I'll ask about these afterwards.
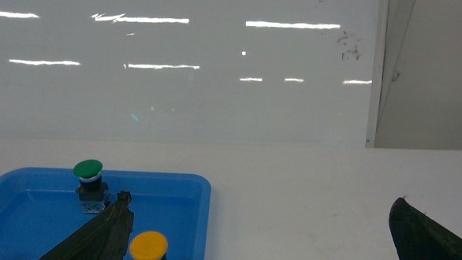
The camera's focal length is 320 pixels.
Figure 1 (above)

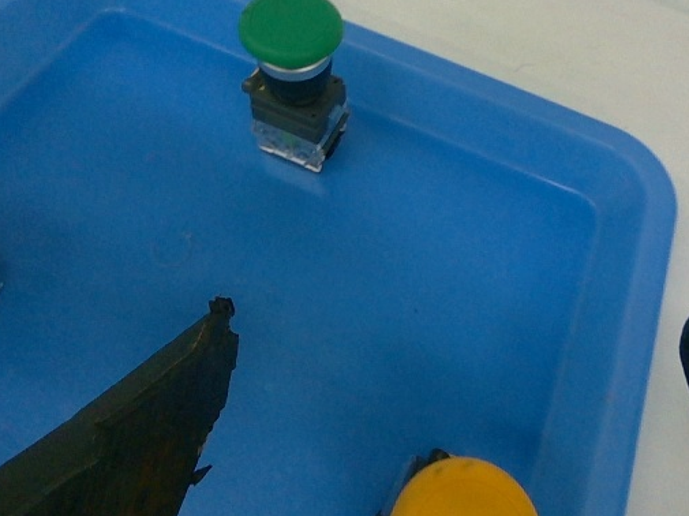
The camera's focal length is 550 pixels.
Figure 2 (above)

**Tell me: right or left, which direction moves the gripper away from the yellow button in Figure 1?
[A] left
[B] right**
[B]

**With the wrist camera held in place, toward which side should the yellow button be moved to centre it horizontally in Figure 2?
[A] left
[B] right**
[A]

